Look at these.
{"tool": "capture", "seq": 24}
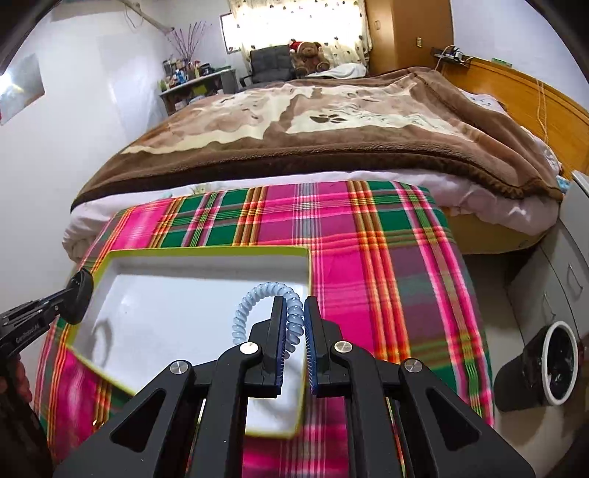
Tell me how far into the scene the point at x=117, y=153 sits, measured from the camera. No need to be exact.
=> 67 cm.
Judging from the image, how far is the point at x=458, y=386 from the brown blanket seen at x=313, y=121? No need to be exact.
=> Just about 79 cm.
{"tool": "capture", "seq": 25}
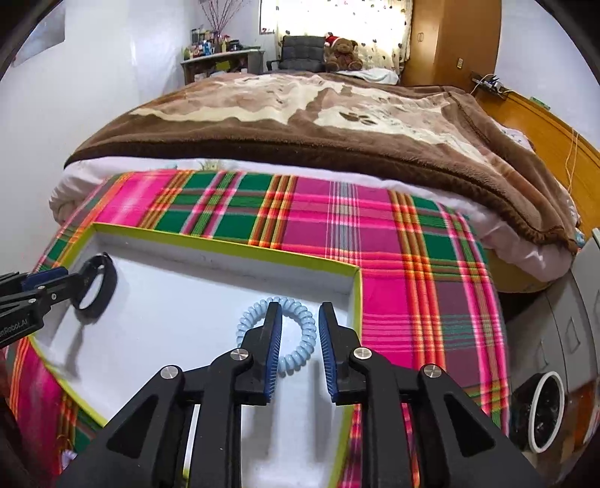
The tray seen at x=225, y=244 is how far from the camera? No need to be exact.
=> Its depth is about 16 cm.
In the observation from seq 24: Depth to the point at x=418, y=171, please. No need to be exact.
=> That's 38 cm.
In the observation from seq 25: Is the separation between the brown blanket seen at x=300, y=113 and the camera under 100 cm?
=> yep
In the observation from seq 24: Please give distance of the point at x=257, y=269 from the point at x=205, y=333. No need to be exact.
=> Just about 8 cm.
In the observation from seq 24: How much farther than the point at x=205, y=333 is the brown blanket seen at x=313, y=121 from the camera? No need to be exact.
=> Looks like 50 cm.
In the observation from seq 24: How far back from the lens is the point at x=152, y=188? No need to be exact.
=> Somewhere near 48 cm.
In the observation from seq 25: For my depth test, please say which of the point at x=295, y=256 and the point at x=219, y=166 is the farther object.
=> The point at x=219, y=166 is more distant.
